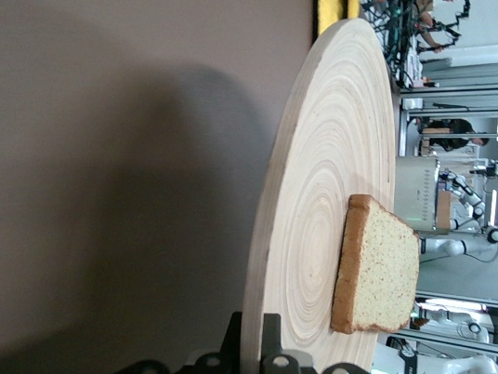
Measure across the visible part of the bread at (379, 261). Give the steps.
True span ≈ 9.9 cm
Edge pixels: (369, 329), (387, 211)
Span in the image = √((387 − 369)² + (329 − 211)²) = 119 px
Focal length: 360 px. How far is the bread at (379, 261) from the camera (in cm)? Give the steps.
Distance = focal length × true span ÷ span in the image = 360 × 9.9 ÷ 119 = 29.9 cm
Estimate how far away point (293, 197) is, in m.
0.19
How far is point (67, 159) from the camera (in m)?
0.16
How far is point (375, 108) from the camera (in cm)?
28.2
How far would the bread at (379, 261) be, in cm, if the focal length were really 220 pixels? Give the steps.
Distance = focal length × true span ÷ span in the image = 220 × 9.9 ÷ 119 = 18.3 cm
